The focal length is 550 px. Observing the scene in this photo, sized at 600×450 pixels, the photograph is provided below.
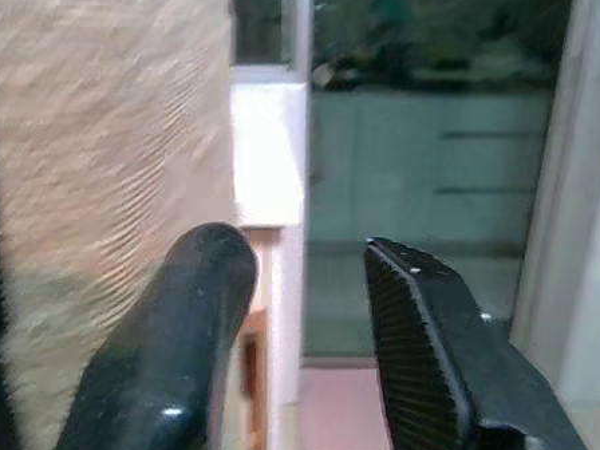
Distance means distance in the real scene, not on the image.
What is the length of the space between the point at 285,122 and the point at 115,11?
41.93 inches

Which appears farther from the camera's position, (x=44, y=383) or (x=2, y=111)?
(x=44, y=383)

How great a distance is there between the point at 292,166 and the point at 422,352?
27.78 inches

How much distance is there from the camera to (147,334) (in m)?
0.065

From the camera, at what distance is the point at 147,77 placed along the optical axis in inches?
3.97

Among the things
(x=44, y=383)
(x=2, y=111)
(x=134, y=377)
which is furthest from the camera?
(x=44, y=383)

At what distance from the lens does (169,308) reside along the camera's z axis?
0.069m

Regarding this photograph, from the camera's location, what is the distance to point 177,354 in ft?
0.206

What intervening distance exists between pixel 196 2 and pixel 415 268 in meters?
0.085

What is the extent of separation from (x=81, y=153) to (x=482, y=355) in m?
0.069

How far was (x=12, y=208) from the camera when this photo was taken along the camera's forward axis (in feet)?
0.283

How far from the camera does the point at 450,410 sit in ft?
0.213

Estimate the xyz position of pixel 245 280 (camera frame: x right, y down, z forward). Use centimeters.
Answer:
(-1.0, 1.0, 9.5)

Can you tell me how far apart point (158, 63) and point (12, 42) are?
0.031m

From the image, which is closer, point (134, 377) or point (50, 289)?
point (134, 377)

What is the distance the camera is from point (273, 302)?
735mm

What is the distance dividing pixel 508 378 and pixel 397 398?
0.071 feet

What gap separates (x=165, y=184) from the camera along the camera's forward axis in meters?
0.111

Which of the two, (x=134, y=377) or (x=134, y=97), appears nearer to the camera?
(x=134, y=377)

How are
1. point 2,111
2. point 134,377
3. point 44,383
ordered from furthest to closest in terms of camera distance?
1. point 44,383
2. point 2,111
3. point 134,377

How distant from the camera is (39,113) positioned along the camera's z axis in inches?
3.26

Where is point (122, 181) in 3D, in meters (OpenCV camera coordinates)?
(-0.033, -0.008, 0.098)

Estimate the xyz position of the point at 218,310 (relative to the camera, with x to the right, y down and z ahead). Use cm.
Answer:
(-1.1, 1.1, 7.3)
